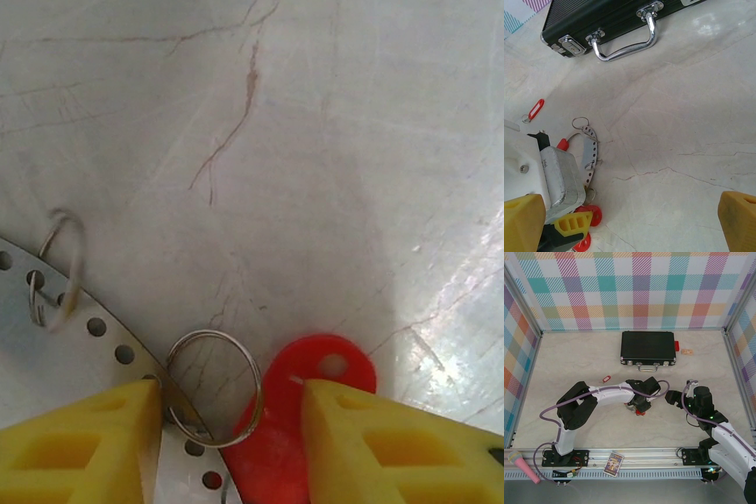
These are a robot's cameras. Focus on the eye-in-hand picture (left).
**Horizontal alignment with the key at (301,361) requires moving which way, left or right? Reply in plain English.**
With the gripper as reference, the key at (301,361) sits to the right.

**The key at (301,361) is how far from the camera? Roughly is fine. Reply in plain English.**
The estimated depth of the key at (301,361) from the camera is 9cm.

